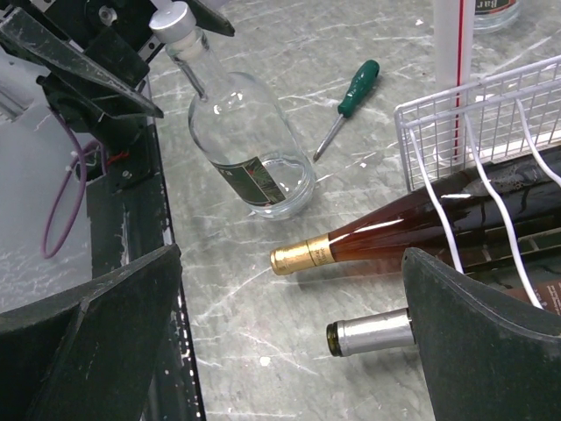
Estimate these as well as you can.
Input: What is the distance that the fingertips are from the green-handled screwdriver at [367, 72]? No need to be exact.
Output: around 0.41 m
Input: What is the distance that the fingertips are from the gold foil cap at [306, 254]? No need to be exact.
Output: around 0.22 m
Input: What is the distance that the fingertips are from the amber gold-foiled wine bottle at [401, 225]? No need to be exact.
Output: around 0.21 m
